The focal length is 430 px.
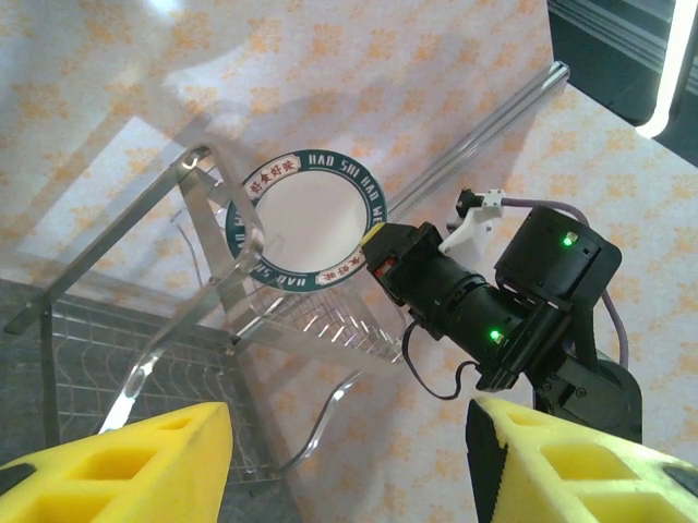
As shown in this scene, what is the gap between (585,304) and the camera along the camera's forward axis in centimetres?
30.3

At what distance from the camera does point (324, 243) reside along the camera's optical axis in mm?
503

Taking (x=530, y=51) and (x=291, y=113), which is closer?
(x=291, y=113)

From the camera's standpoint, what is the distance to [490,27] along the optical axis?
72.1cm

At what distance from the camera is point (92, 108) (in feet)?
1.73

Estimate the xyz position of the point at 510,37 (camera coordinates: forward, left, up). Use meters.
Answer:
(0.758, -0.298, 0.401)

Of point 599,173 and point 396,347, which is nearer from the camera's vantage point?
point 396,347

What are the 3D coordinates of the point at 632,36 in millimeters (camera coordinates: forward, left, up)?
(2599, -1763, 1384)

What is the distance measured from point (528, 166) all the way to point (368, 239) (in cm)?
56.9

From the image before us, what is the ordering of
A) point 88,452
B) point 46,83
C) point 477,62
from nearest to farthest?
point 88,452, point 46,83, point 477,62

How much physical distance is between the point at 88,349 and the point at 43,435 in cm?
12.7

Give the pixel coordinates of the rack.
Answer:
[164, 327]

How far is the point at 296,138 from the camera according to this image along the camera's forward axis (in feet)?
2.33

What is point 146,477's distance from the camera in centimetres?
6.3

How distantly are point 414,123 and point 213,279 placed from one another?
55.2 cm

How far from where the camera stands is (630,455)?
0.07 metres

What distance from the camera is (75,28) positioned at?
18.13 inches

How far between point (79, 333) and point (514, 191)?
2.642ft
